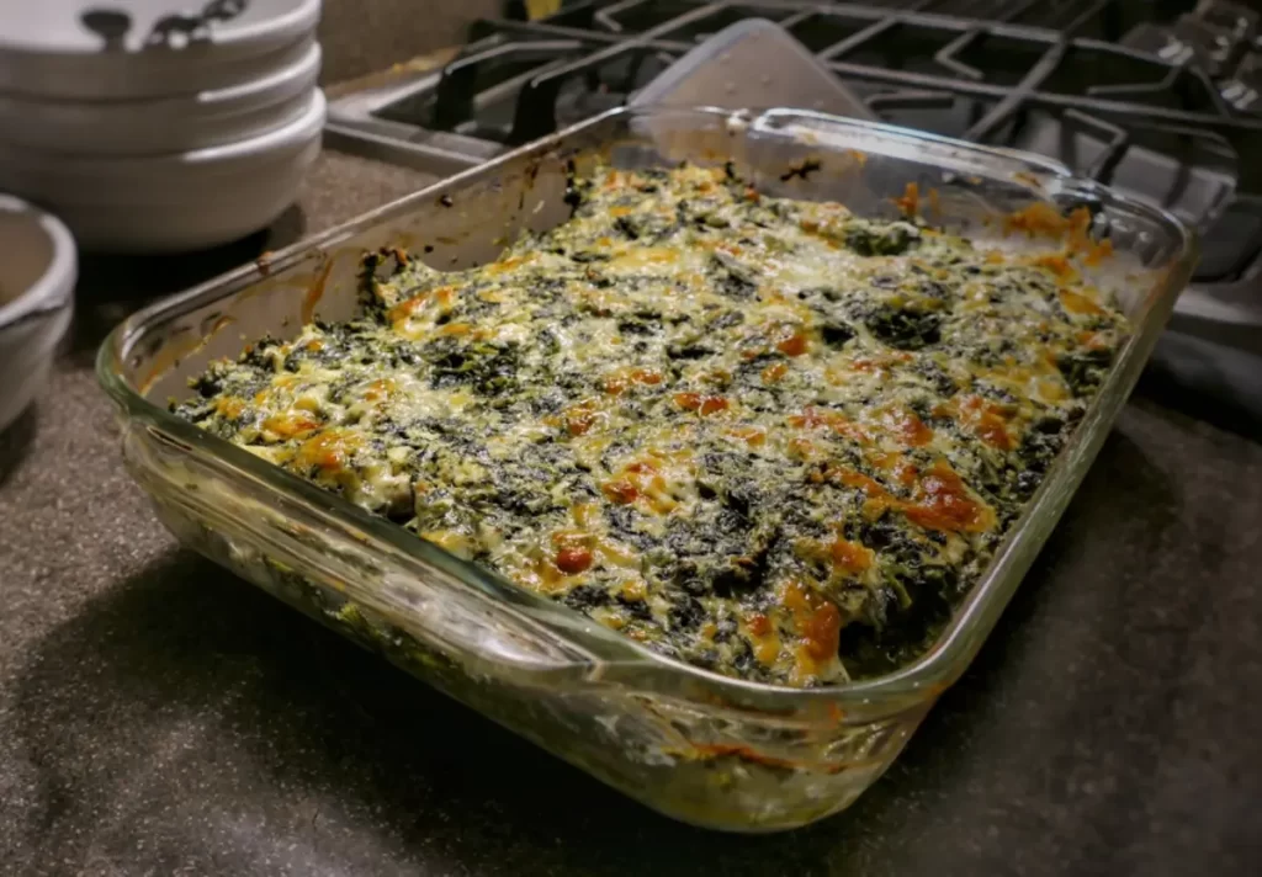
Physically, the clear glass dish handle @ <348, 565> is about 5.1 inches in length.
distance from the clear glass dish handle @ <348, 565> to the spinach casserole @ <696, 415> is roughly 5.2 inches
